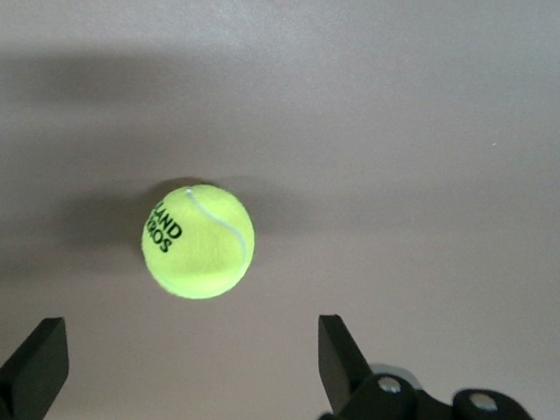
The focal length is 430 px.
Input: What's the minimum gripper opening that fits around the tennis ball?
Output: 2.5 inches
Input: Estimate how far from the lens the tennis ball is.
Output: 9.2 inches
